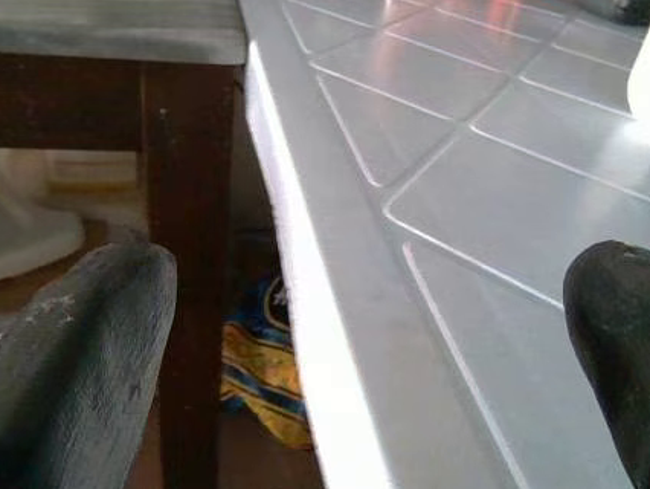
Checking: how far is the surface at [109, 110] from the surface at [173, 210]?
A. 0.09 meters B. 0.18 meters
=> A
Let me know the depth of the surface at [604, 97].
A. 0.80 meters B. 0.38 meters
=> B
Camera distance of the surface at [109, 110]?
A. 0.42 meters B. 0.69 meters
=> A
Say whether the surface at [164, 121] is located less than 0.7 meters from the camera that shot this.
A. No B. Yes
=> B
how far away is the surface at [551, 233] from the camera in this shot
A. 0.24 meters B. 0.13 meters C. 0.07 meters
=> A
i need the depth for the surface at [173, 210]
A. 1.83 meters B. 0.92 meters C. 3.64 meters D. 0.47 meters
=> D
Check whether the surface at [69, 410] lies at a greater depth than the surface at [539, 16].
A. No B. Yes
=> A
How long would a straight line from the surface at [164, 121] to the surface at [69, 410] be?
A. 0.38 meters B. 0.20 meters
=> A
